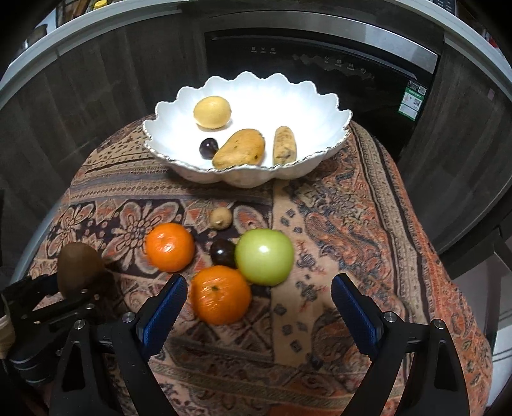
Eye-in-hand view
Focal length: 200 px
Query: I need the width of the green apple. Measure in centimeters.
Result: 5 cm.
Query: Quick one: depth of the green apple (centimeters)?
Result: 14 cm.
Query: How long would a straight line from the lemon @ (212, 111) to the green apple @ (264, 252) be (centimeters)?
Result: 23 cm.
